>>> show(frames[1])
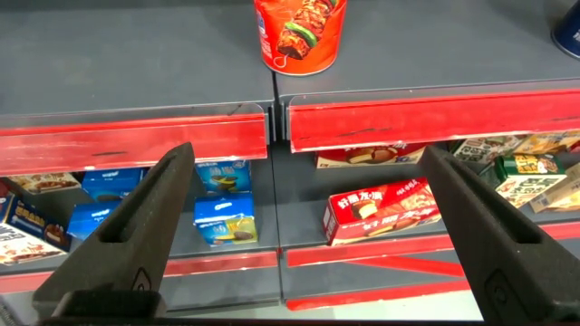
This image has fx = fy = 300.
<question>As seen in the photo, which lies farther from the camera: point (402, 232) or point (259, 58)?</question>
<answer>point (402, 232)</answer>
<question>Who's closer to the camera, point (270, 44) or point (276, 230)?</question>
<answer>point (270, 44)</answer>
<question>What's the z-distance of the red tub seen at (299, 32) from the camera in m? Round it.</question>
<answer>0.24 meters</answer>
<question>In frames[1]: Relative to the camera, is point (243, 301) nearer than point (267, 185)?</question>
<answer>no</answer>
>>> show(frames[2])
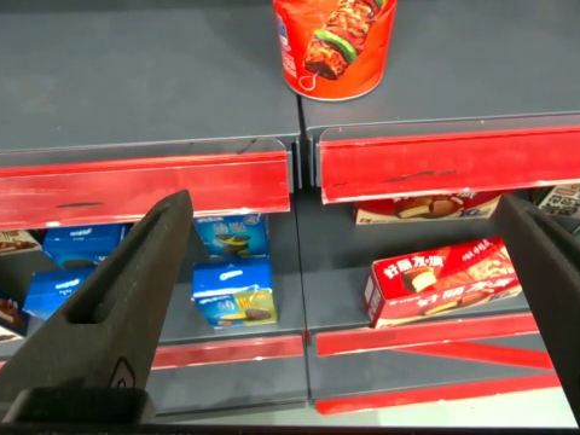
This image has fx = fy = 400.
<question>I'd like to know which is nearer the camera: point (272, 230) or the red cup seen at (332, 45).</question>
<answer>the red cup seen at (332, 45)</answer>
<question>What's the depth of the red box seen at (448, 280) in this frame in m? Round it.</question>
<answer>0.51 meters</answer>
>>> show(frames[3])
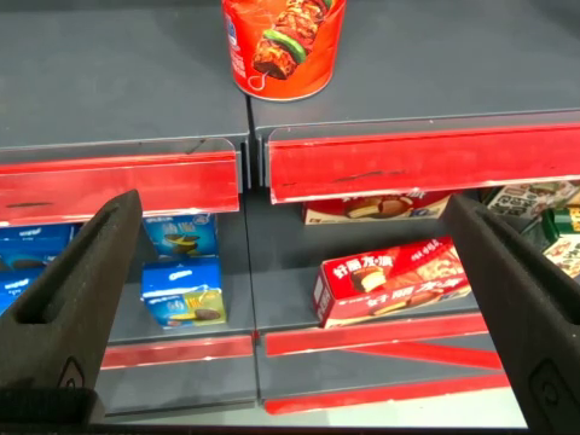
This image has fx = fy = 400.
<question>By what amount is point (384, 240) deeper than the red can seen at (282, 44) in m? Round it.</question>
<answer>0.45 meters</answer>
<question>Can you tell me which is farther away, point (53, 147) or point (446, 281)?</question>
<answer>point (446, 281)</answer>
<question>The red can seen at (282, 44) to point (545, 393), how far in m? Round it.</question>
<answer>0.22 meters</answer>
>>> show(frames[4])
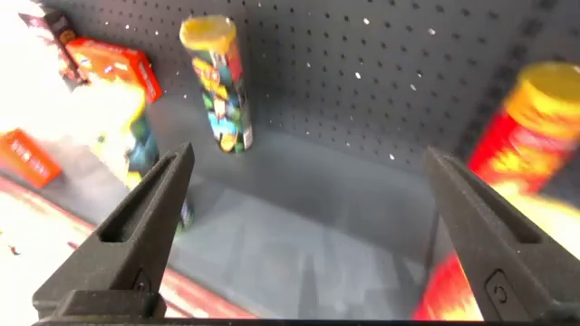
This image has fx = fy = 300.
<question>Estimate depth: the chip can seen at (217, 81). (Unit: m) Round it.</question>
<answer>0.41 meters</answer>
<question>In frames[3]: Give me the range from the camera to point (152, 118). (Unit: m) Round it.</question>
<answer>0.25 meters</answer>
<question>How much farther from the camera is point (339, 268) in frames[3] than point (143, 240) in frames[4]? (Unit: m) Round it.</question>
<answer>0.46 meters</answer>
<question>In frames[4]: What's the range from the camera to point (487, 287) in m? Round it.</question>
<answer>0.08 meters</answer>
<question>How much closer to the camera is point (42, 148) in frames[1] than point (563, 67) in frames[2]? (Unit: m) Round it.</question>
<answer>0.04 meters</answer>
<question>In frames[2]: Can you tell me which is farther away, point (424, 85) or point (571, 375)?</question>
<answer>point (424, 85)</answer>
